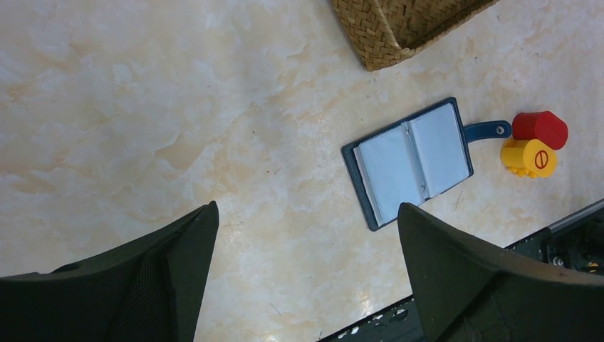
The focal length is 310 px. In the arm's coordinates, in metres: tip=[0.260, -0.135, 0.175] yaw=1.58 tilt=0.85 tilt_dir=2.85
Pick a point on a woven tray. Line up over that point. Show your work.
Woven tray: pixel (407, 21)
Going straight down, the gripper lands at: (253, 180)
Offset right in the image ≈ 0.169 m
Offset up in the image ≈ 0.172 m
Image right, in the arm's axes = (cos(yaw), sin(yaw)) = (cos(1.58), sin(1.58)) = (-0.009, 1.000)
Image up, in the arm's axes = (-sin(yaw), cos(yaw)) = (-1.000, -0.009)
Move = offset right * image right + offset up * image up = 0.169 * (-0.009, 1.000) + 0.172 * (-1.000, -0.009) = (-0.174, 0.167) m
Goal = tip + move = (0.260, -0.135) + (-0.174, 0.167) = (0.086, 0.032) m
Length of the move = sqrt((-0.174)^2 + 0.167^2) = 0.241 m
Lined up before moving (within 0.02 m)? 0.241 >= 0.02, so no
